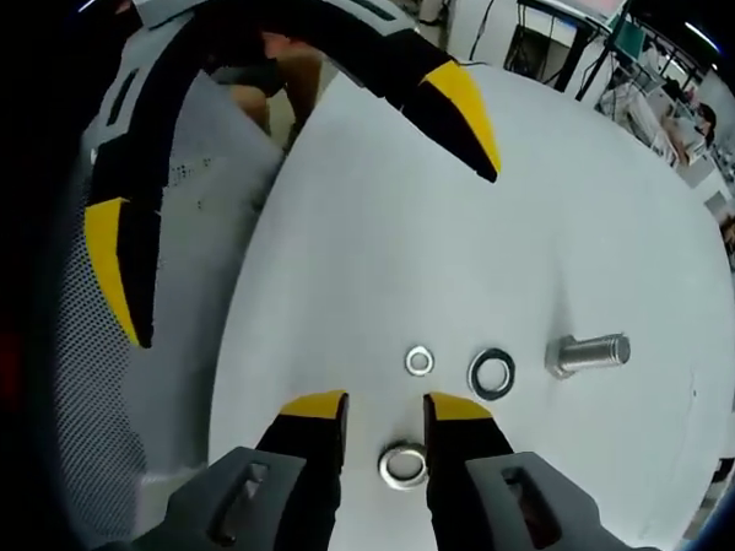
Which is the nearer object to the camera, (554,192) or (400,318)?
(400,318)

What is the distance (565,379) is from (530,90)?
39.1 centimetres

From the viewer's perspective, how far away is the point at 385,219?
0.620 ft

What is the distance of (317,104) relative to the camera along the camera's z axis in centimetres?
24.5

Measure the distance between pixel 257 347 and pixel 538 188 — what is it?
0.27 m

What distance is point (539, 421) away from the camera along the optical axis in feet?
0.44

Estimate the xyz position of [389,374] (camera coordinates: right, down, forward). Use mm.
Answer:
(14, 62, 154)

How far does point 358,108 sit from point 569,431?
14.08 inches

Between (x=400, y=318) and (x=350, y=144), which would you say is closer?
(x=400, y=318)

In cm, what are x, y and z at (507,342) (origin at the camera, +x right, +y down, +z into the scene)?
(9.5, 4.6, 15.5)

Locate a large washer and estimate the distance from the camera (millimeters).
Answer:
(492, 373), 149 millimeters

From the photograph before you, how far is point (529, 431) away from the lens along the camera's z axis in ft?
0.43

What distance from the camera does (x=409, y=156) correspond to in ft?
0.69

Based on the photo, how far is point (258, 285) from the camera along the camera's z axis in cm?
17.8

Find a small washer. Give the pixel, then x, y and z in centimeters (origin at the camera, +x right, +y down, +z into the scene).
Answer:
(420,360), at (3.3, 5.3, 15.5)

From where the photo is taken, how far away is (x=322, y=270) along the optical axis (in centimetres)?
17.9

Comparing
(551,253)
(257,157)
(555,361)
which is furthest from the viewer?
(257,157)

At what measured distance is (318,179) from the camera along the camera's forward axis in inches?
8.08

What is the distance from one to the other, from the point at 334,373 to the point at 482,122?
156 millimetres
